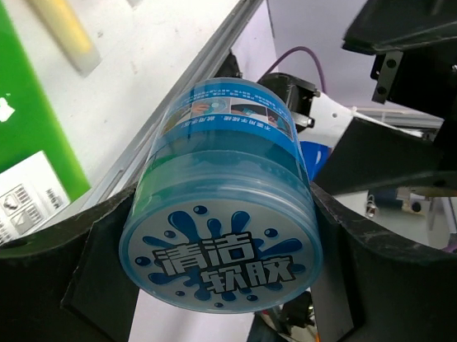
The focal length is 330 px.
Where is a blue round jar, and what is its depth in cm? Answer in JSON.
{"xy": [228, 222], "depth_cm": 8.7}
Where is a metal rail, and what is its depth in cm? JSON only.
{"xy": [201, 64], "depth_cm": 47.2}
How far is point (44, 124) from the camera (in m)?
0.257
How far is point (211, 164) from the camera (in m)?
0.091
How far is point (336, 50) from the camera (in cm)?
68.5
